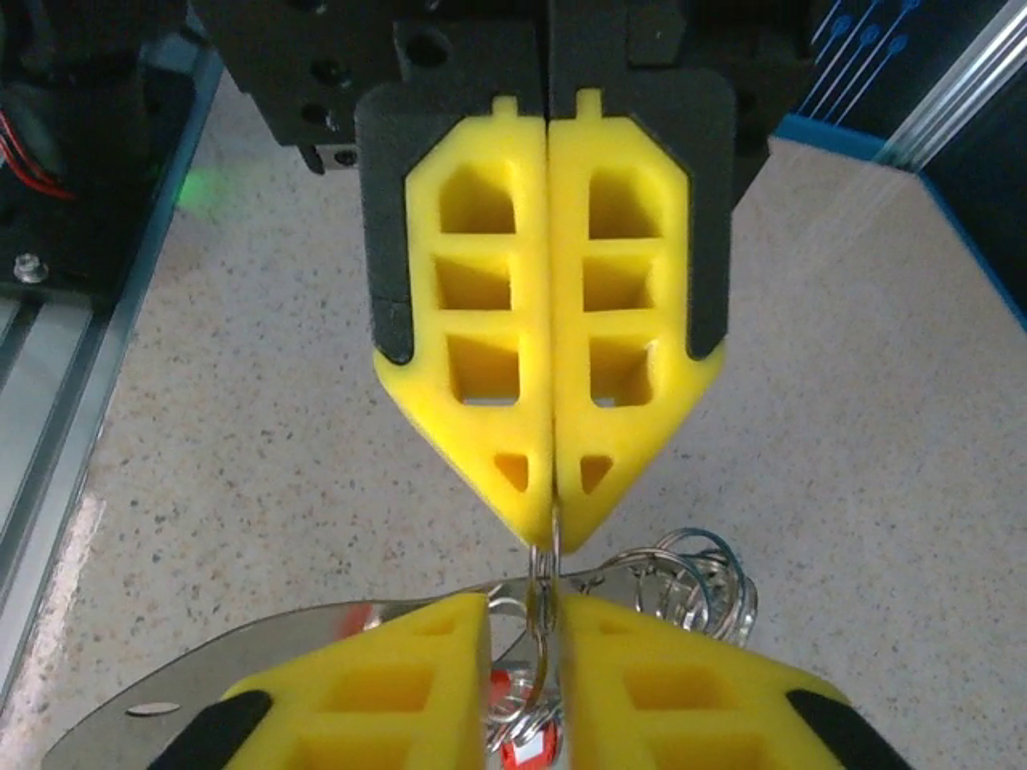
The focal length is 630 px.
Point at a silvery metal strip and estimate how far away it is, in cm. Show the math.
Location: (997, 52)
Edge pixels: (946, 74), (982, 106)
Size in the image = √((982 − 946)² + (106 − 74)²) = 48 px
Real size ≈ 5.2 cm
Distance = focal length × real size / size in the image = 630 × 5.2 / 48 = 68.2 cm
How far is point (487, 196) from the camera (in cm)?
9.1
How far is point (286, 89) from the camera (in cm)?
10.4
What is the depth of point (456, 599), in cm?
8.7
